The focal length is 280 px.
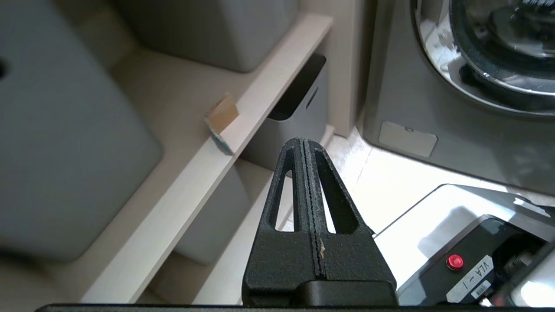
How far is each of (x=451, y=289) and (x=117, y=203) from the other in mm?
573

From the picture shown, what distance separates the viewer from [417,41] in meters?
0.597

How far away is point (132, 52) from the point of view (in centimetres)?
67.7

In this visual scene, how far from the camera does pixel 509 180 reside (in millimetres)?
768

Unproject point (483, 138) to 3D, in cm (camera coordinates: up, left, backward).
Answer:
(5.3, -51.9, -70.0)

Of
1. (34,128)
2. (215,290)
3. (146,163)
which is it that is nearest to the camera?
(34,128)

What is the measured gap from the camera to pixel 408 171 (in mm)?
862

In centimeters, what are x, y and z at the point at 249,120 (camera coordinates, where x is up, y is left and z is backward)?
(7.0, 4.7, -50.3)

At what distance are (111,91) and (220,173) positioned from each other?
0.187 metres

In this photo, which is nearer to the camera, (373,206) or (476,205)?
(476,205)

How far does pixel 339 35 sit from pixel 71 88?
57.1 centimetres

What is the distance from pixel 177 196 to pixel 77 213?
12.8cm

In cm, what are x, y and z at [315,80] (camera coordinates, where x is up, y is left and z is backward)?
(19.9, -10.0, -70.8)

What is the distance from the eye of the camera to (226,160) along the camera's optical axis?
1.510ft

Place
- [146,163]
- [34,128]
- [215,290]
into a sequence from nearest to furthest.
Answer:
[34,128] → [146,163] → [215,290]

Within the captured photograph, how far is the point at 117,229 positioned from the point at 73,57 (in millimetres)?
241

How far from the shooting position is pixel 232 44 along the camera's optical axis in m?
0.532

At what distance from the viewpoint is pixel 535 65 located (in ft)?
1.755

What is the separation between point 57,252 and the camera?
374 millimetres

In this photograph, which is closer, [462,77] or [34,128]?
[34,128]

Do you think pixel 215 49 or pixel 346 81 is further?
pixel 346 81

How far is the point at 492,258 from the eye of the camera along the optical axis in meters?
0.503

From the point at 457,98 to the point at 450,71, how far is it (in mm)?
76
